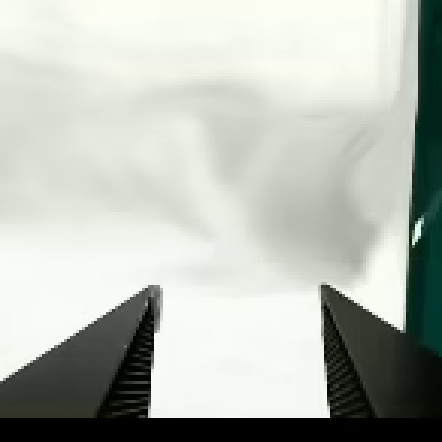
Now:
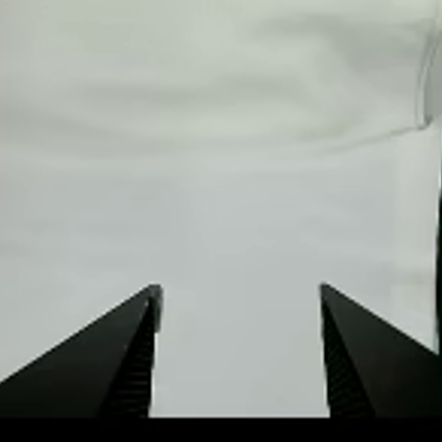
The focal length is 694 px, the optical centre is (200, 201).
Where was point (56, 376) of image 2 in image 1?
on the gripper
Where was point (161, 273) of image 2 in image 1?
hidden
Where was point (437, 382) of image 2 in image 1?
on the gripper
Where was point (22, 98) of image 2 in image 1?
out of view
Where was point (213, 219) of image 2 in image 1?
hidden
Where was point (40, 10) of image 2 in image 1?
out of view
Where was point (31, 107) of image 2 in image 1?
out of view
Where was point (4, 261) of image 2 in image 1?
out of view
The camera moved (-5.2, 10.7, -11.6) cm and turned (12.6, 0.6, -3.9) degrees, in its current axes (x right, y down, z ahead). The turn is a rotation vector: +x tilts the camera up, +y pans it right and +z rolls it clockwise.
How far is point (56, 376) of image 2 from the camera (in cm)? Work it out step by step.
In image 1: it moves with the camera, so can't triangulate
Depth ~ 11.6 cm
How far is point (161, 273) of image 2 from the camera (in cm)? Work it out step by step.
In image 1: hidden, so can't triangulate
Depth ~ 40.2 cm
